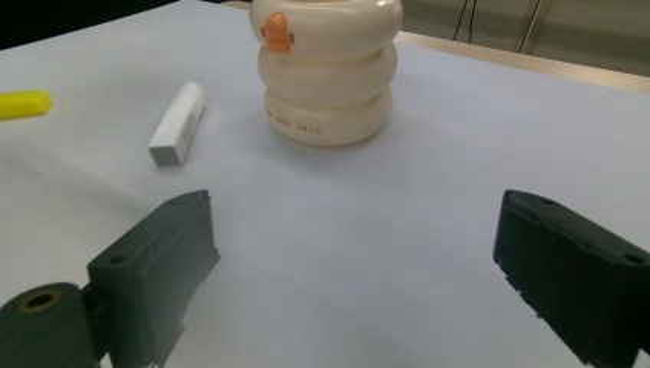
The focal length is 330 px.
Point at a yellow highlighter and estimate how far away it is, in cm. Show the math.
Location: (20, 103)
Opposite edges: (23, 90), (27, 116)
Size in pixels = √((27 - 23)² + (116 - 90)²) = 26 px
Real size ≈ 2.4 cm
Distance = focal length × real size / size in pixels = 330 × 2.4 / 26 = 30.5 cm
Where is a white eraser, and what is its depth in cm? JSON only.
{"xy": [175, 134], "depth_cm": 23.6}
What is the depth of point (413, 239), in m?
0.19
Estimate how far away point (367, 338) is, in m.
0.15
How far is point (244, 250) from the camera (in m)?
0.18
